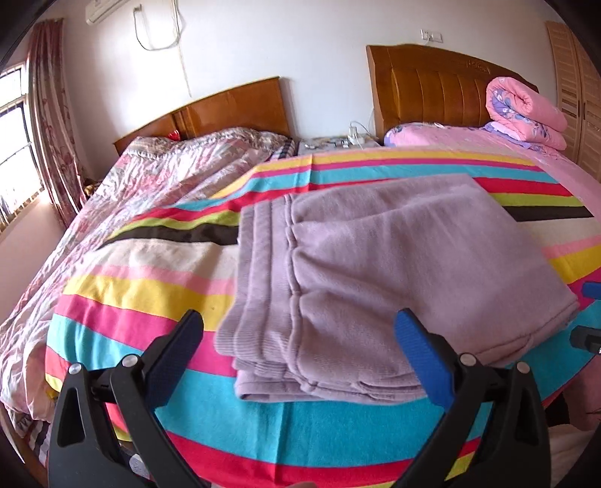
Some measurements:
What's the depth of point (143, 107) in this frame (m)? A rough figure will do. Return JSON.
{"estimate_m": 1.29}
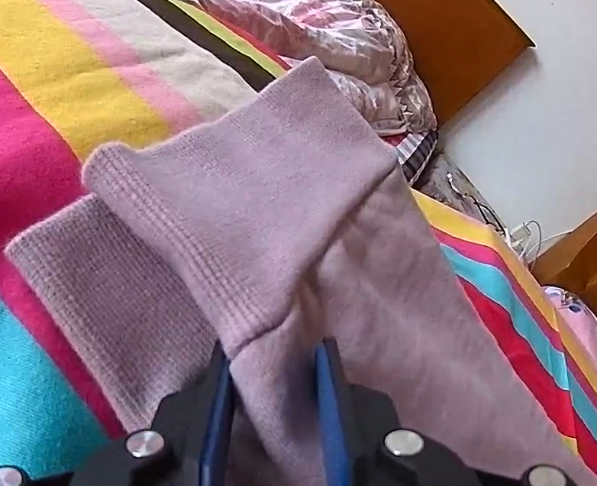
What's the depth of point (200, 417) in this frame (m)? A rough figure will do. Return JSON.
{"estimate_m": 0.09}
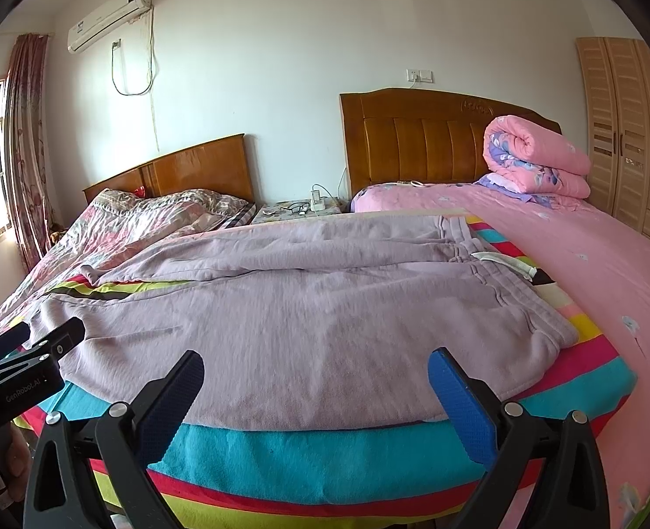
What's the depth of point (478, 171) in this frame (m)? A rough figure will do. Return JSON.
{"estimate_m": 1.43}
